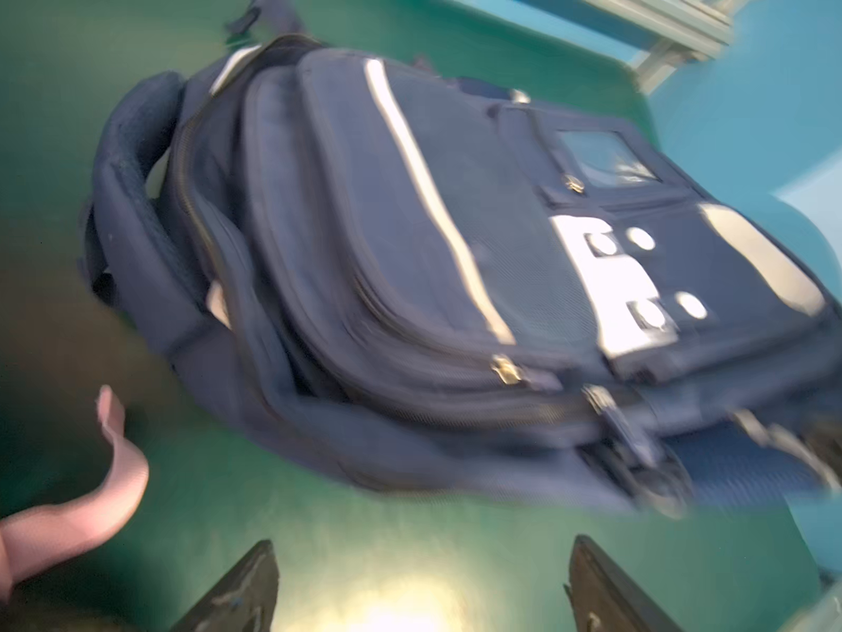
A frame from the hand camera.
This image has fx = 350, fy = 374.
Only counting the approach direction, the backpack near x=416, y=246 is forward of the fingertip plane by 9.9 cm.
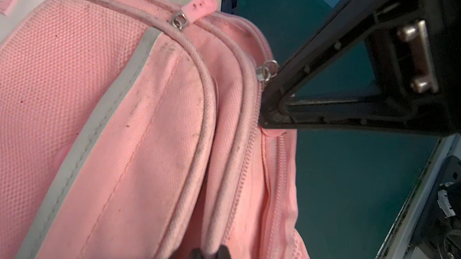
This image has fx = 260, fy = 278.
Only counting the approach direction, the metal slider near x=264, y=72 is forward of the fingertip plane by 5.6 cm.
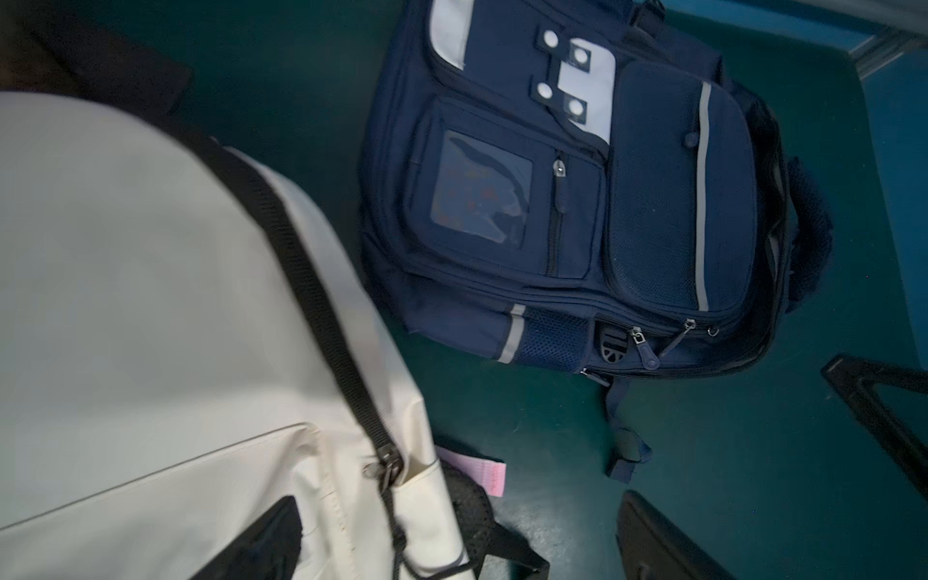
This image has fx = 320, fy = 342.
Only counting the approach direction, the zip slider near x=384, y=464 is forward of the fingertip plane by 5.7 cm.
